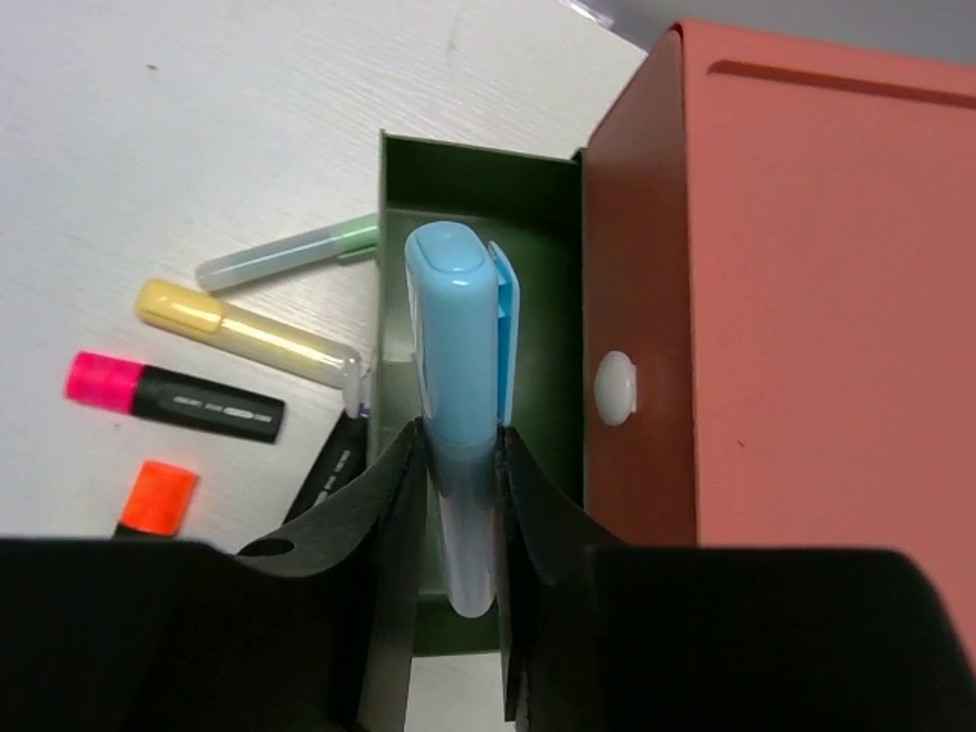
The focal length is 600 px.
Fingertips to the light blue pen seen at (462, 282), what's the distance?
roughly 5.5 cm

